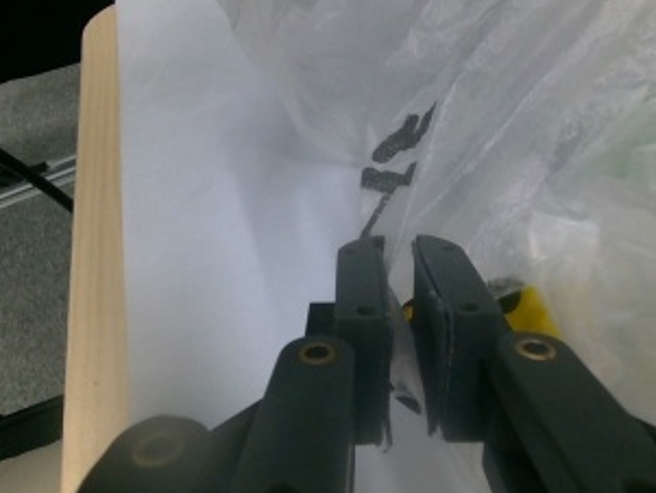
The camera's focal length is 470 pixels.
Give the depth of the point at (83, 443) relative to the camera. ~0.163 m
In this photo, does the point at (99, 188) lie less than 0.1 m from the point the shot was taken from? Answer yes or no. no
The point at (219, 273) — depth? ~0.166 m
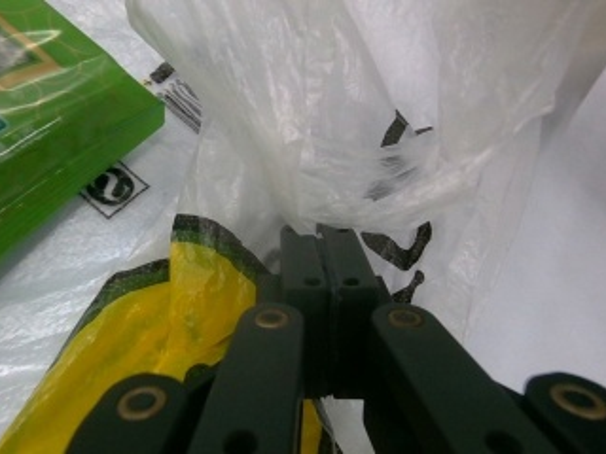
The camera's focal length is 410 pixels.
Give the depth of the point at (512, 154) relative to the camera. ~0.174 m
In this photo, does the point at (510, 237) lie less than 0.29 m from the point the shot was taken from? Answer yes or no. yes
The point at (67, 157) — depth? ~0.091 m
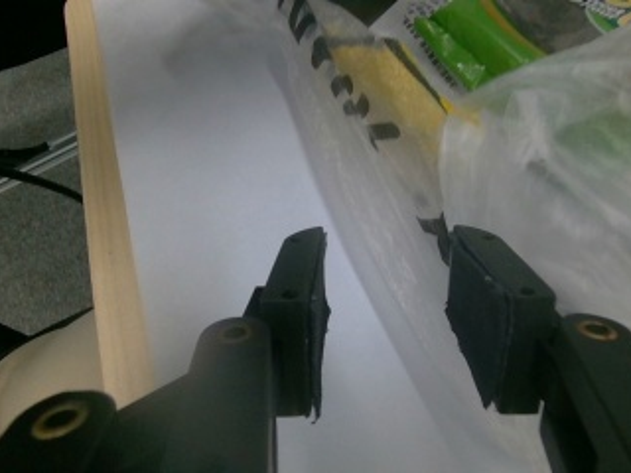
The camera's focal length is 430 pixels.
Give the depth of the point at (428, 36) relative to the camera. ~0.188 m
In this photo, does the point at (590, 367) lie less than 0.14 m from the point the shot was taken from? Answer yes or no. yes
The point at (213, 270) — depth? ~0.186 m
